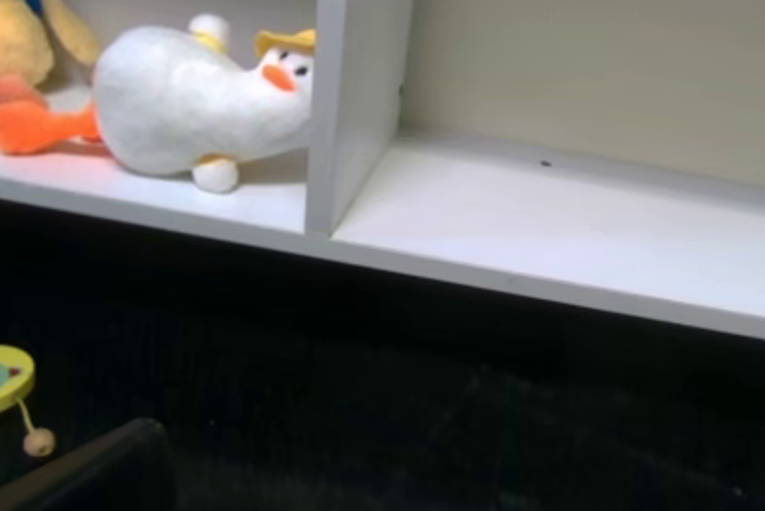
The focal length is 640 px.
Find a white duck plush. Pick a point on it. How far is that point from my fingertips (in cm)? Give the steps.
Where the fingertips would meet: pixel (480, 440), depth: about 9.9 cm
White duck plush: pixel (196, 116), depth: about 31.4 cm
Forward = object depth - fingertip depth = 31.4 - 9.9 = 21.5 cm
Right of the fingertips: about -13.9 cm
Down from the fingertips: about -9.3 cm
Distance = sqrt(forward^2 + right^2 + down^2) = sqrt(21.5^2 + (-13.9)^2 + (-9.3)^2) = 27.2 cm
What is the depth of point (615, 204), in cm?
41.5
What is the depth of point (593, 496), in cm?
31.1
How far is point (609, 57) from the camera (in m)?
0.461
